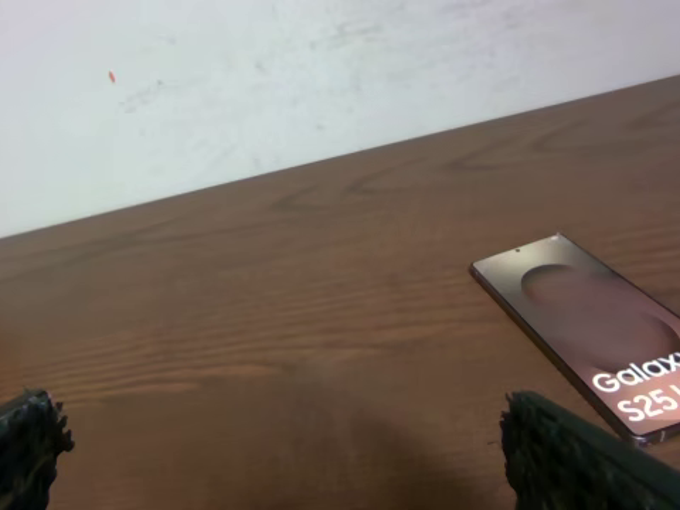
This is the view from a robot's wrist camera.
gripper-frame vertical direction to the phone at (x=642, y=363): Down
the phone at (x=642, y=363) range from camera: 10.2 inches
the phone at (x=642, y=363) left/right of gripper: Right
